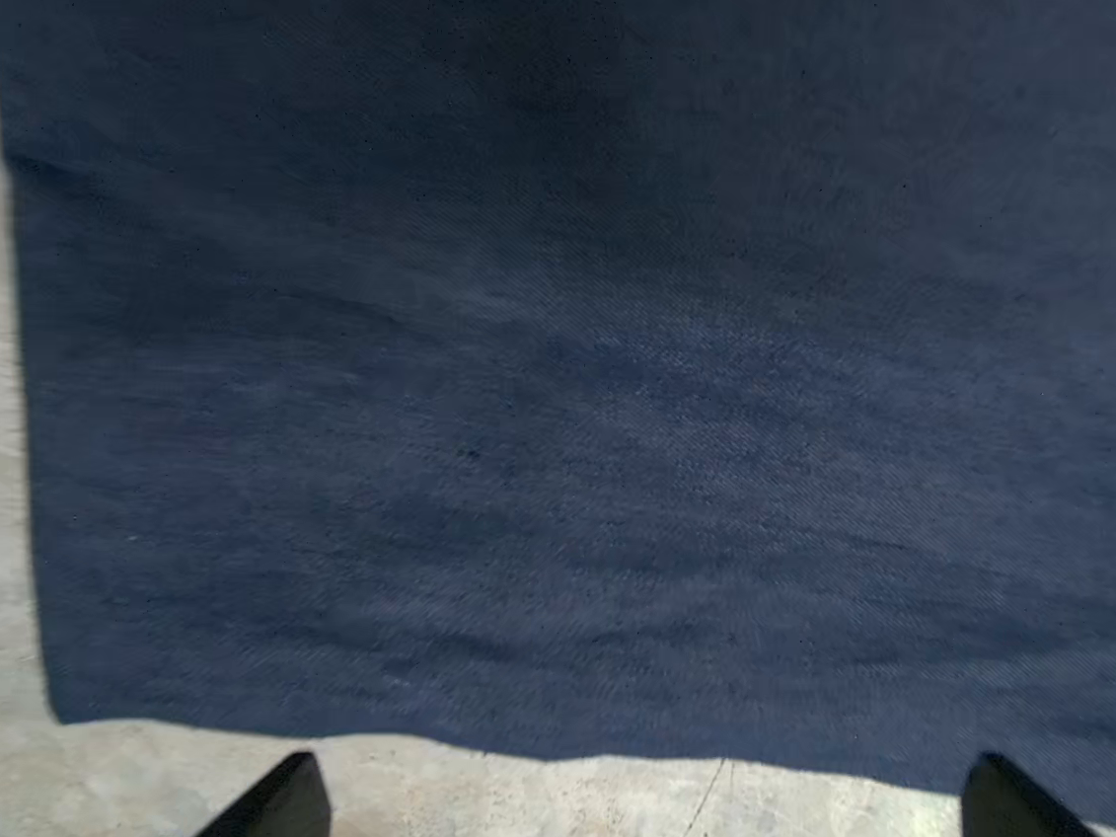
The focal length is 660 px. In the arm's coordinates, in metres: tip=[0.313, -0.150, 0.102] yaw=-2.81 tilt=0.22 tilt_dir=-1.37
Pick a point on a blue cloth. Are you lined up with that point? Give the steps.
Blue cloth: at (766, 261)
Where the gripper would land: (626, 530)
Offset right in the picture ≈ 0.034 m
Offset up in the picture ≈ 0.064 m
Picture right, in the arm's axes = (cos(yaw), sin(yaw)) = (cos(-2.81), sin(-2.81)) = (-0.946, -0.326)
Picture up, in the arm's axes = (-sin(yaw), cos(yaw)) = (0.326, -0.946)
Move = offset right · picture right + offset up · picture up = 0.034 · (-0.946, -0.326) + 0.064 · (0.326, -0.946) = (-0.011, -0.072) m
Target = tip + move = (0.313, -0.150) + (-0.011, -0.072) = (0.302, -0.222) m
Distance to move = √((-0.011)² + (-0.072)²) = 0.073 m
Lined up (within 0.02 m)? 0.073 ≥ 0.02, so no
